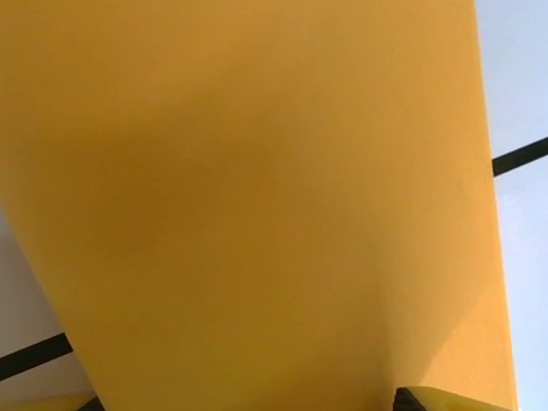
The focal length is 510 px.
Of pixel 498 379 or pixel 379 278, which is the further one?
pixel 498 379

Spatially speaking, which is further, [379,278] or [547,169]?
[547,169]

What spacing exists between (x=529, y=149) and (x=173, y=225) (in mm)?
77

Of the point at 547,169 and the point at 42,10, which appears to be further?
the point at 547,169

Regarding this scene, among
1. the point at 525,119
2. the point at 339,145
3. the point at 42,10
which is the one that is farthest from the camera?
the point at 525,119

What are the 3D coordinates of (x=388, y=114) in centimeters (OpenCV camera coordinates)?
(1.9, -1.5, 8.7)

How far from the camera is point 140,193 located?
7.2 cm

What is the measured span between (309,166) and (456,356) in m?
0.058

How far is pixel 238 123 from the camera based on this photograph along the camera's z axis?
2.98 inches

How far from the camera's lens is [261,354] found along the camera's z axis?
86 mm

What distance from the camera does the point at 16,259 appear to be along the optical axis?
0.247ft

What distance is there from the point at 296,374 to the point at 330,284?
0.056 ft

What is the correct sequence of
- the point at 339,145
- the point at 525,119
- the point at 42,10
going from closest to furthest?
1. the point at 42,10
2. the point at 339,145
3. the point at 525,119

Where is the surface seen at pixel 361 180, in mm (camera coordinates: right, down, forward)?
(14, -4, 87)

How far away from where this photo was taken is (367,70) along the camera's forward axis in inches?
3.29

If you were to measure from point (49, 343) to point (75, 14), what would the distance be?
51mm

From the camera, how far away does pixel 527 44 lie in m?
0.102

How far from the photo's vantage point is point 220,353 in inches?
3.26

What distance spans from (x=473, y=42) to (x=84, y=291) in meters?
0.079

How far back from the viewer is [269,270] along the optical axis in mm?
83

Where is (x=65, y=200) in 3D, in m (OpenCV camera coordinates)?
(-0.029, -0.001, 0.069)

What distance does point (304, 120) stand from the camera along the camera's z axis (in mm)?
80

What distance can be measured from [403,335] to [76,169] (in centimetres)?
6.7
